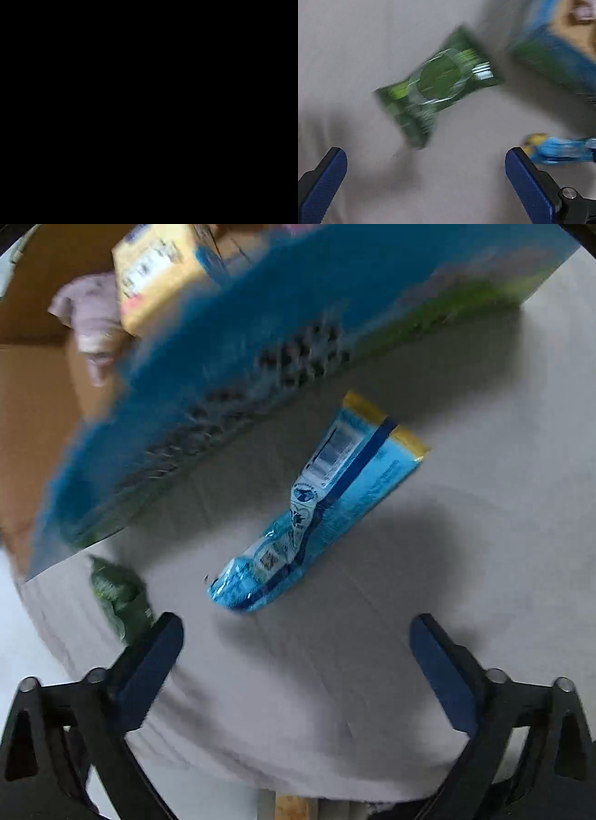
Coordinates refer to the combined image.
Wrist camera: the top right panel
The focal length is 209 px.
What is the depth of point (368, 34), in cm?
25.9
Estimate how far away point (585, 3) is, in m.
0.21
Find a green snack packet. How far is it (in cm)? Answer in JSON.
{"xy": [440, 82], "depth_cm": 23.0}
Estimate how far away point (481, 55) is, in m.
0.24
